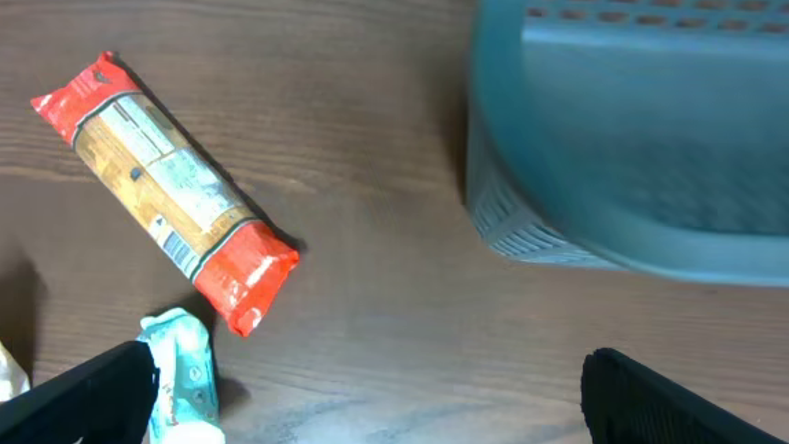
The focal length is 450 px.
Operator: With x growing to the right, is centre_x minus the teal pack's x less than zero?
Robot: no
Operator: Suppose the teal pack and a cup placed at the exact middle of the image trade positions. Which way does the teal pack travel, left or right?
Robot: right
